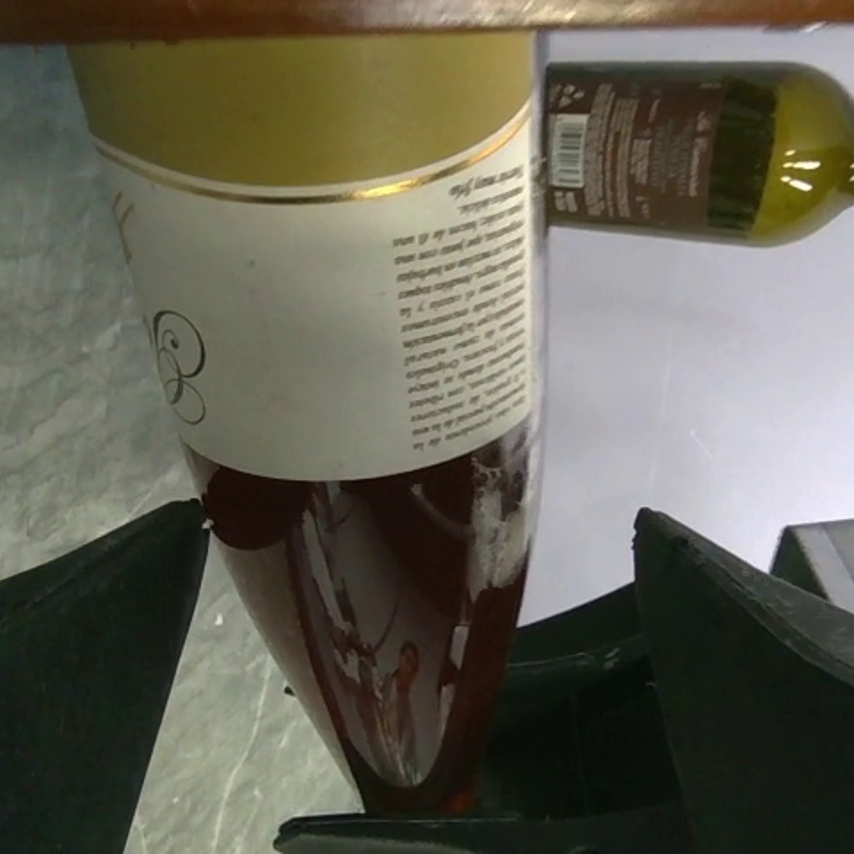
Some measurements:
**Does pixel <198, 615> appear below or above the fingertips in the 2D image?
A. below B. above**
A. below

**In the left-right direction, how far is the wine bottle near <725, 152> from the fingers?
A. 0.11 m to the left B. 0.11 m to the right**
B. 0.11 m to the right

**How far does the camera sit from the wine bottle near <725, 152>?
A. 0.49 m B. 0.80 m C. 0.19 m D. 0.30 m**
D. 0.30 m

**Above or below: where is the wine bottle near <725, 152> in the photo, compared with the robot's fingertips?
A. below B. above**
B. above

